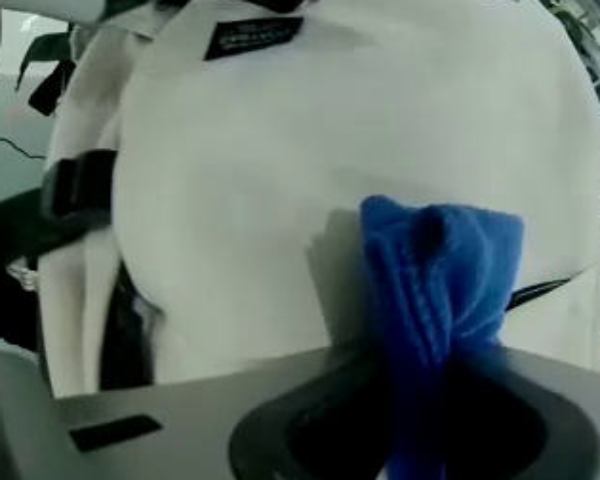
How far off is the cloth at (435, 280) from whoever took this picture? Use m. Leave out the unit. 0.081
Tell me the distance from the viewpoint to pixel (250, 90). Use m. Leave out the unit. 0.103
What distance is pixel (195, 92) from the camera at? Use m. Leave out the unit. 0.106
